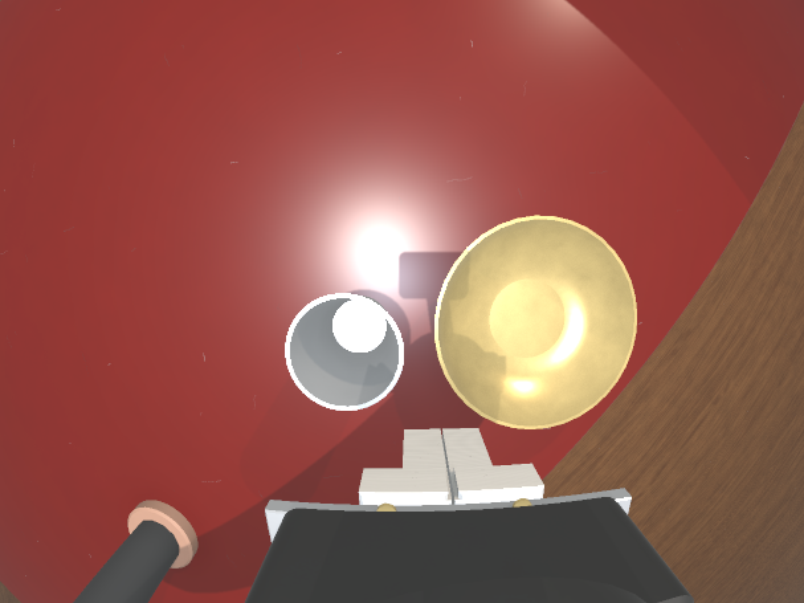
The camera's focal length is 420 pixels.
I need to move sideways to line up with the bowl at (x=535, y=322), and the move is 10.2 cm to the right.
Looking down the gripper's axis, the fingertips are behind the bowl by 22.8 cm.
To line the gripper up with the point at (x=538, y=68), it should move 11.0 cm to the right and 25.8 cm up.
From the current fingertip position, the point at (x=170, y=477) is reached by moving 27.9 cm to the left, 15.9 cm down and 22.0 cm forward.
